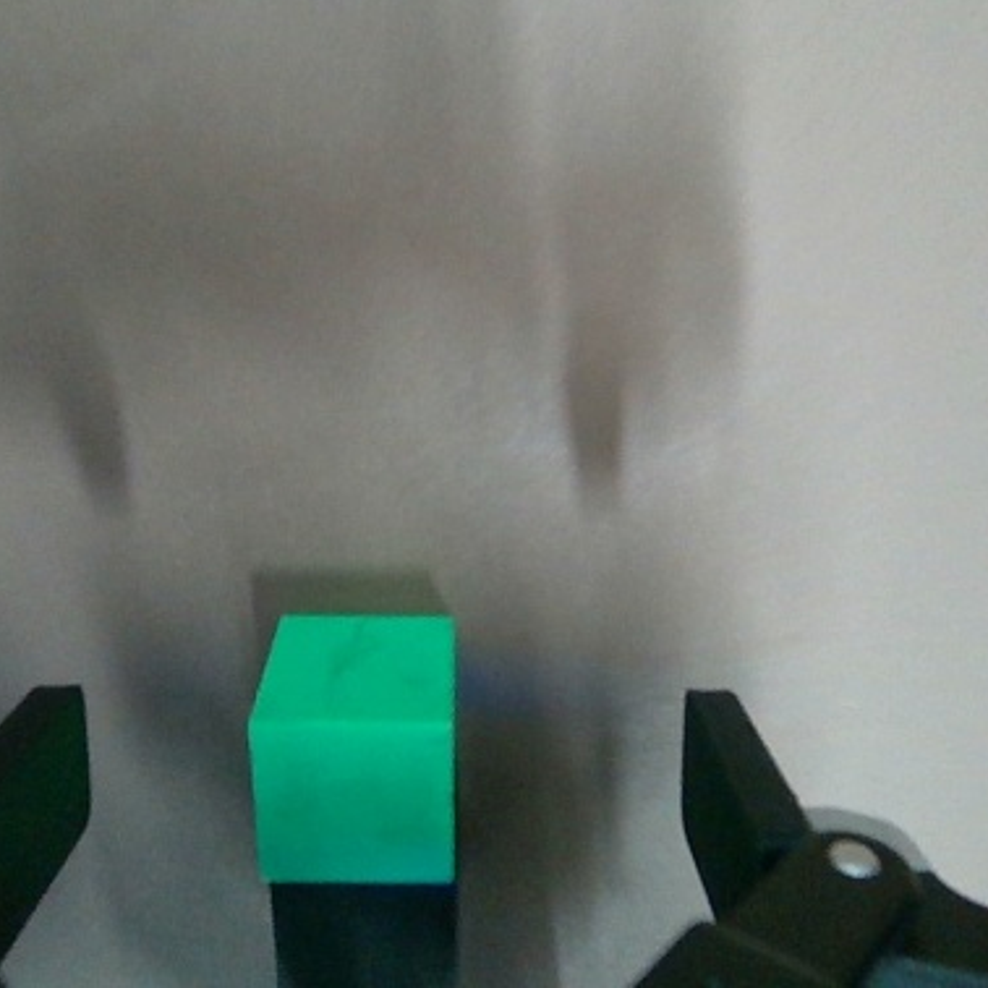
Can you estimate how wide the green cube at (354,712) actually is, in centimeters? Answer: Roughly 2.9 cm.
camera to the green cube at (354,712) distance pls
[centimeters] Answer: About 14.6 cm.
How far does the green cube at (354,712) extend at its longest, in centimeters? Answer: 4.1 cm end to end.
